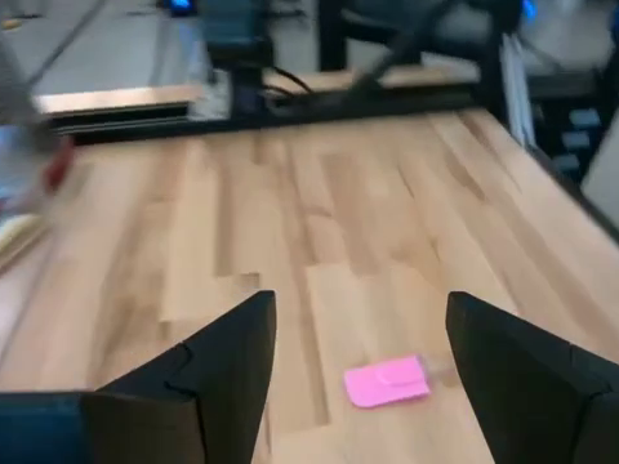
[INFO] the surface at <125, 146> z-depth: 58.4 cm
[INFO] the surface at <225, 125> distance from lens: 59.9 cm
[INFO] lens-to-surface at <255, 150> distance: 56.6 cm
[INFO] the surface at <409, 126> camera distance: 59.8 cm
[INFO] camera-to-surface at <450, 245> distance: 41.7 cm
